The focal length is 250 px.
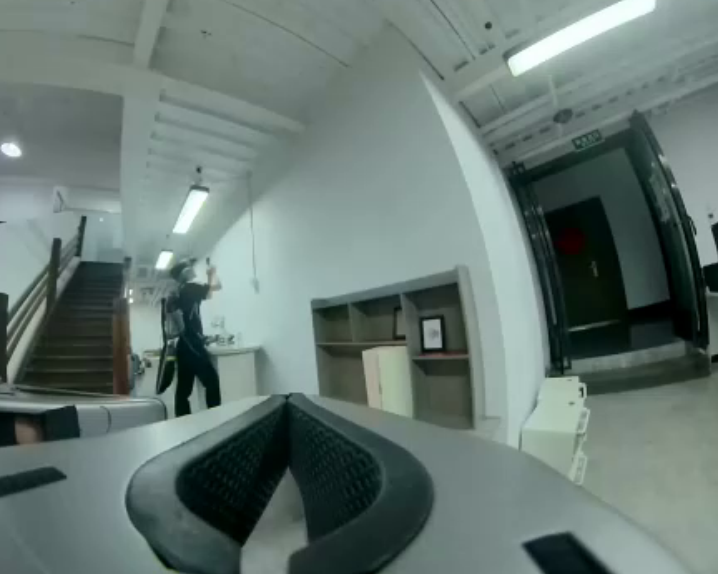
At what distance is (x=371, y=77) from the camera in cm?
129.0

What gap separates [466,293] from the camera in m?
0.949

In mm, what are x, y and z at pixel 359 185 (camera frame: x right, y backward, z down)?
(19, -1371, -571)

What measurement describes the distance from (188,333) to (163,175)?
65.70 inches

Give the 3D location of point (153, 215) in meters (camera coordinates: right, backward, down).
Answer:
(-2.550, -2.410, -0.895)

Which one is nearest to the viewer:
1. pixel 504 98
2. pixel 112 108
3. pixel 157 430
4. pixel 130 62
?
pixel 157 430

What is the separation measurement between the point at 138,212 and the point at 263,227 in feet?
5.484

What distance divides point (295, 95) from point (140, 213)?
225.1 cm

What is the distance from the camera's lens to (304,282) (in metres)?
1.679

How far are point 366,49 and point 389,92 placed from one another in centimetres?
49.7

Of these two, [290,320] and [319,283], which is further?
[290,320]

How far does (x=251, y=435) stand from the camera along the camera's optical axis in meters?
0.080

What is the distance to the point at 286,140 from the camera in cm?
184.7

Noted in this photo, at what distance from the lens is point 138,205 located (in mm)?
1975

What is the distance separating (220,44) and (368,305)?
70.28 inches

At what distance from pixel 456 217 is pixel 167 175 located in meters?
2.596

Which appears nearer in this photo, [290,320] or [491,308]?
[491,308]

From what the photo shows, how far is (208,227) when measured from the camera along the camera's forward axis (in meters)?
2.963

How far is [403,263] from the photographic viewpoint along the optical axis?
3.998 ft

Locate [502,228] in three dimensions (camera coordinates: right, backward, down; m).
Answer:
(0.840, -1.402, -0.318)

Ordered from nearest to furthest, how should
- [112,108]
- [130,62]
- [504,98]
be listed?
[130,62] < [112,108] < [504,98]

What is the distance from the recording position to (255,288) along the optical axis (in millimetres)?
2119

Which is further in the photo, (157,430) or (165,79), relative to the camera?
(165,79)
